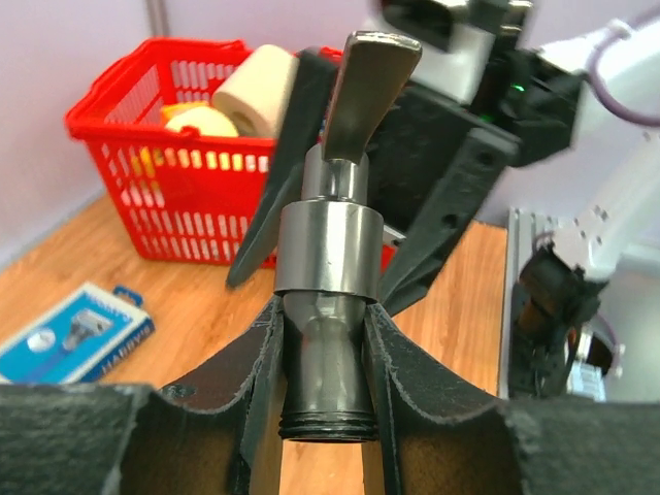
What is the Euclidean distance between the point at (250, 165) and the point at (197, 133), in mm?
Just about 76 millimeters.
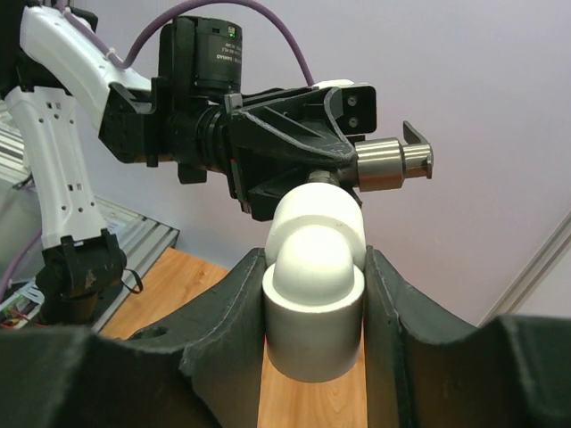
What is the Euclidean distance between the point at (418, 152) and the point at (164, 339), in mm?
Just about 172 millimeters.
